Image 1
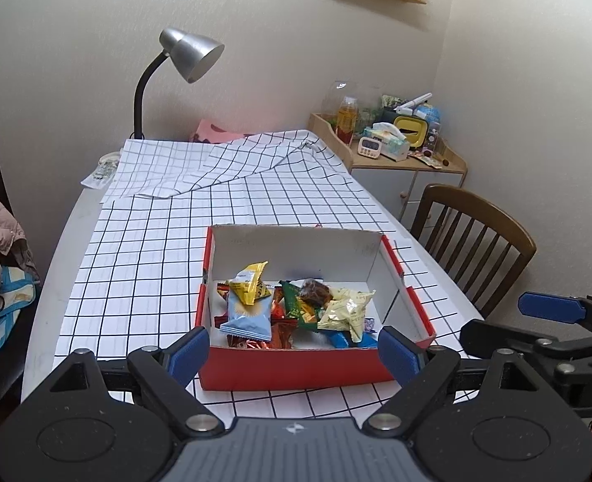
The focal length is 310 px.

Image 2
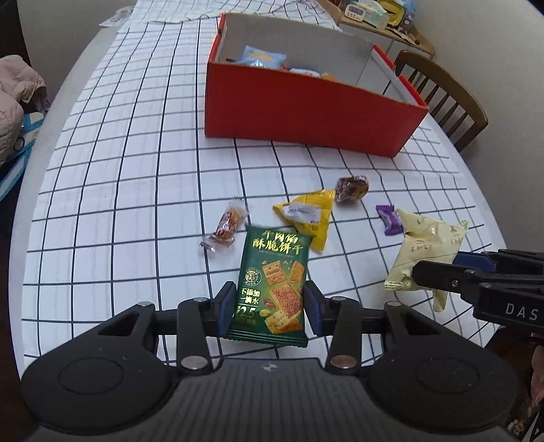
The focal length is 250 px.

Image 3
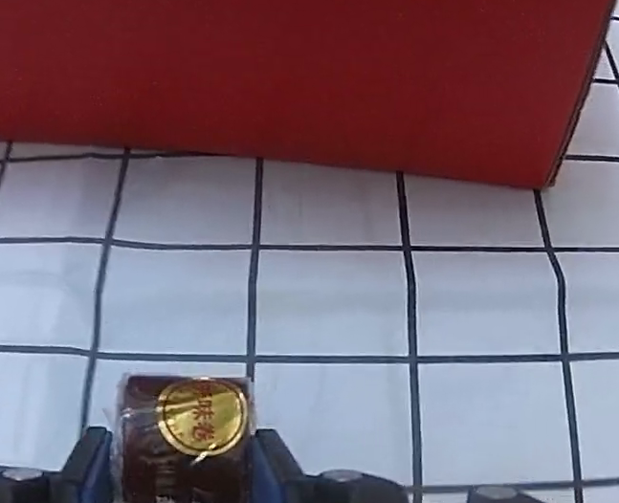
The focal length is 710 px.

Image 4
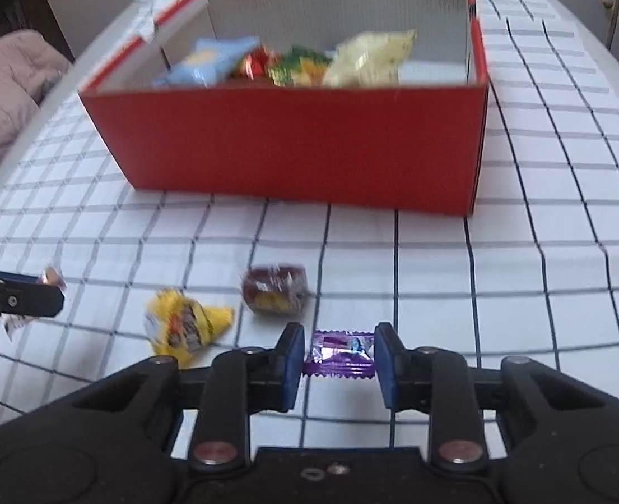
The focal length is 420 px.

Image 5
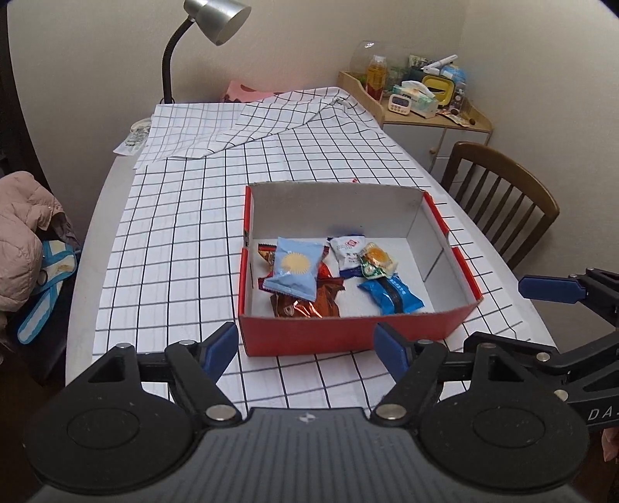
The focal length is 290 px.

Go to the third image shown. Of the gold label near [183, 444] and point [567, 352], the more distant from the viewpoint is point [567, 352].
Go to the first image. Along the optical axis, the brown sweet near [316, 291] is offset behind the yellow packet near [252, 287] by 73 mm.
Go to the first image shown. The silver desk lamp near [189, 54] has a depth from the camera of 658 mm.
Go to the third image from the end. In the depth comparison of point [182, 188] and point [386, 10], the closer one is point [386, 10].
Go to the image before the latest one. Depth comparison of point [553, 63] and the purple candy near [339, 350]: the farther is point [553, 63].
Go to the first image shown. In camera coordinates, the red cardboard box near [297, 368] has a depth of 329 mm.
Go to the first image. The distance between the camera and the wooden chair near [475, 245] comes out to 993 mm.
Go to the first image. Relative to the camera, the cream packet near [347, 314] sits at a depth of 404 mm.
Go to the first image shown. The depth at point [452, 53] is 1103 mm.
